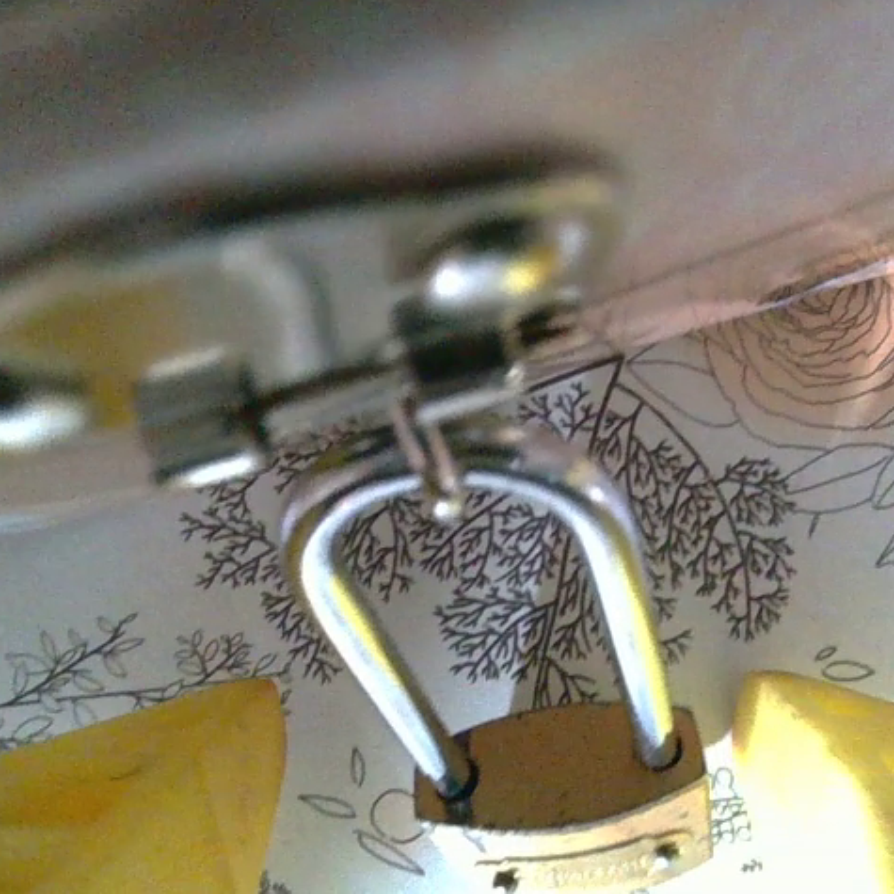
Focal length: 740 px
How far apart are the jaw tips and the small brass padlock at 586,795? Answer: 1.6 cm.
